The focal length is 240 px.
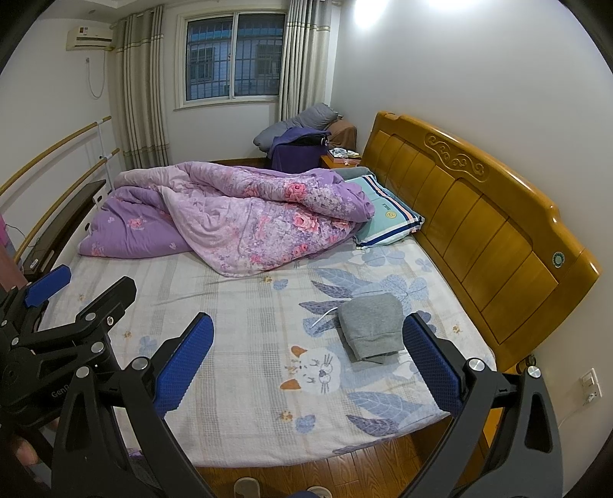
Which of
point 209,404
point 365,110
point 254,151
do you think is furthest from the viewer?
point 254,151

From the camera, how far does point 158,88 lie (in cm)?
202.1

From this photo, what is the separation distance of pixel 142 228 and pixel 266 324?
82.6 centimetres

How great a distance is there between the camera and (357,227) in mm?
1204

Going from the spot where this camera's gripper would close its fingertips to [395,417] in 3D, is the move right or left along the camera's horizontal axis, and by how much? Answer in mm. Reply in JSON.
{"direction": "right", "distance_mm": 278}

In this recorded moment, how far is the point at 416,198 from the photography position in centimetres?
123.4

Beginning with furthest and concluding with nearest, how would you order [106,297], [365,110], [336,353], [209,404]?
[365,110] > [336,353] > [209,404] > [106,297]

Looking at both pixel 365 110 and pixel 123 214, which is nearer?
pixel 123 214

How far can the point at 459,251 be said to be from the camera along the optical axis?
929mm

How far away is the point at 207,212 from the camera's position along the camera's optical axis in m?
1.07

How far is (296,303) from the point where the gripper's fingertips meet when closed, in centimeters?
79.0

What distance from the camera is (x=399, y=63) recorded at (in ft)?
4.18

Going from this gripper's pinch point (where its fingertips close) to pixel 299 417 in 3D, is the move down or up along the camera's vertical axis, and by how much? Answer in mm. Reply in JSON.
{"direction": "down", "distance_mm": 465}

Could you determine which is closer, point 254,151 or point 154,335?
point 154,335

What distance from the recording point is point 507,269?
67.3 centimetres

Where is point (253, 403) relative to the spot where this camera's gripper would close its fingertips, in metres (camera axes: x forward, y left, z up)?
(0.460, 0.165, -0.431)

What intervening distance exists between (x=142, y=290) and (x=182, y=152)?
2.71 meters

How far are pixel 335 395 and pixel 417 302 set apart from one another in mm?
537

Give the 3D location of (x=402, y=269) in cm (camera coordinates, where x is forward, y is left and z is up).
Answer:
(107.9, -45.8, -10.1)

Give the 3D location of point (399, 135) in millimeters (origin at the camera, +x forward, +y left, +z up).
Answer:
(1367, -613, 760)

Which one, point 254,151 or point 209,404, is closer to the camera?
point 209,404

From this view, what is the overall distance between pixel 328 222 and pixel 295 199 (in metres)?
0.19

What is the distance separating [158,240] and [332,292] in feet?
2.79

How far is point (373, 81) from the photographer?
1.68 meters

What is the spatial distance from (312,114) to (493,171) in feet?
7.45

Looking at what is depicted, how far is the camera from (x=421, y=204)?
1.19 meters

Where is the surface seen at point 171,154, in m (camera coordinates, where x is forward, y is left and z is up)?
(2.761, 1.941, 1.350)
